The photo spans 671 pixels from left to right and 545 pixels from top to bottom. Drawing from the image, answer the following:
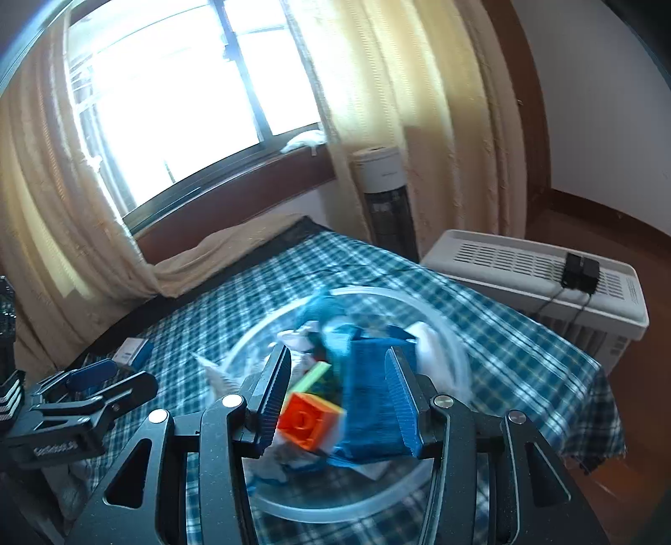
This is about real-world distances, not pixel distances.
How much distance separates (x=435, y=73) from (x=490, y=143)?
35.0 centimetres

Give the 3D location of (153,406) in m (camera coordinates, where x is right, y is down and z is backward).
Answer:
(-0.244, 0.165, -0.253)

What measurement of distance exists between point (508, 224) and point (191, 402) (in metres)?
1.29

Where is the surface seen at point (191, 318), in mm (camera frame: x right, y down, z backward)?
(-257, 62, -405)

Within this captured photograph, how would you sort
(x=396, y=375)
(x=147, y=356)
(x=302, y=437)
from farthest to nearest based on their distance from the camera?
(x=147, y=356)
(x=302, y=437)
(x=396, y=375)

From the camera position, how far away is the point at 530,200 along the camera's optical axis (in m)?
1.51

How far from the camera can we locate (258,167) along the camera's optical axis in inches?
22.37

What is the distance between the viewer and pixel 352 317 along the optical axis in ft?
0.94

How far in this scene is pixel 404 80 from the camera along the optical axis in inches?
22.73

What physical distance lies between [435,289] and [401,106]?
2.096 feet

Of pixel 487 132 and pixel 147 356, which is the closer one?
pixel 147 356

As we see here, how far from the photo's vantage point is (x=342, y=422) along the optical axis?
140 mm

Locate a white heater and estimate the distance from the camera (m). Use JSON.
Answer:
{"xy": [541, 273], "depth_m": 0.399}

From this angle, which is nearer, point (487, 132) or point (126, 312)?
point (126, 312)

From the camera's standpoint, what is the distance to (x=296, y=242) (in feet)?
1.70

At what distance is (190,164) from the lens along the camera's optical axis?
0.61 m

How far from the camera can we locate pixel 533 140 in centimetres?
126.9

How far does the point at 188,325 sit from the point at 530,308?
62.0 centimetres

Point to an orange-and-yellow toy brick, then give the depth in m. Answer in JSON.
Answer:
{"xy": [308, 421], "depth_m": 0.155}

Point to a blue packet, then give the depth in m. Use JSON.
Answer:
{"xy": [373, 390], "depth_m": 0.149}

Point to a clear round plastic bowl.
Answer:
(451, 340)

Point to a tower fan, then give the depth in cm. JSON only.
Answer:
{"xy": [384, 197], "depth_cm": 59.9}
